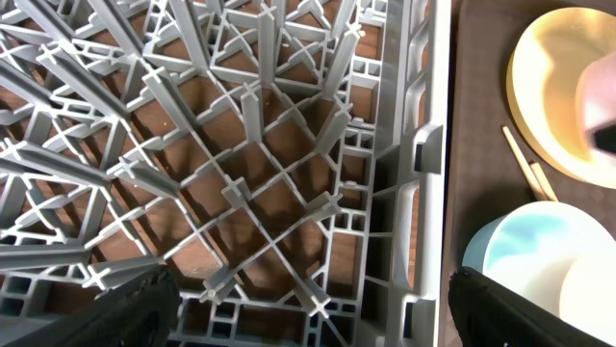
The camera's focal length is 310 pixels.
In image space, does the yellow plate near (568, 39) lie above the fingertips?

yes

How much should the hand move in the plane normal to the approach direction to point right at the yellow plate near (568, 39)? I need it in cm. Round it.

right by 26 cm, up by 6 cm

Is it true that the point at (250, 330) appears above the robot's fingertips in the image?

no

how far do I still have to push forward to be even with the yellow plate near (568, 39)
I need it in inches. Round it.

11 in

